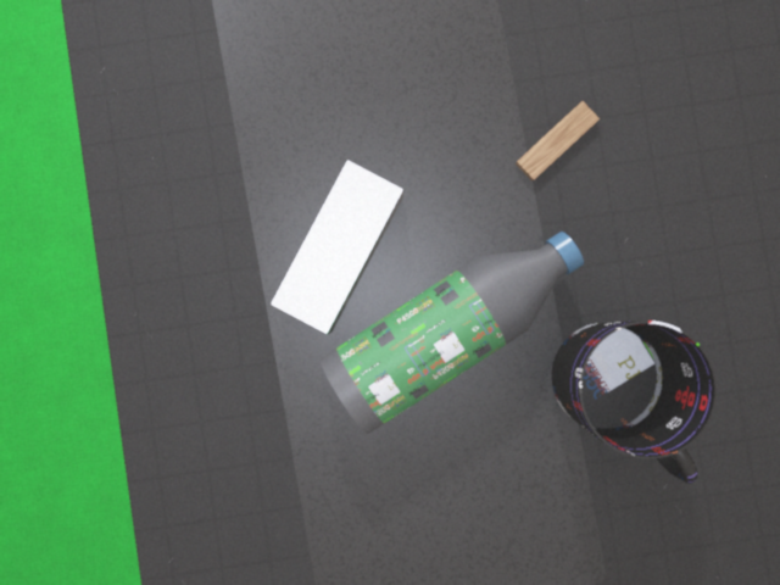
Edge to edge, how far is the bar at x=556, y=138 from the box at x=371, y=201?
95 millimeters.
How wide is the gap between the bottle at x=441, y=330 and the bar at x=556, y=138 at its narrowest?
52 millimeters.
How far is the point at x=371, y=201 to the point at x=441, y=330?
110 millimeters.
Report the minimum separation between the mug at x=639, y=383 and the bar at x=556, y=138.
124 millimeters.
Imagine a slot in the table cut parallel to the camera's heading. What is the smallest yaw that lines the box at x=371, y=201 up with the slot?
29°.
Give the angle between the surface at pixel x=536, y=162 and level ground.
0°.
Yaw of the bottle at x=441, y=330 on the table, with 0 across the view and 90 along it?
33°.
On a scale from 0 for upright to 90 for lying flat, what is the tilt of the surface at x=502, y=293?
86°.
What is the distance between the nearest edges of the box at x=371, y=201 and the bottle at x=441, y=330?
12 millimeters.
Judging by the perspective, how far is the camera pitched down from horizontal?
89°.
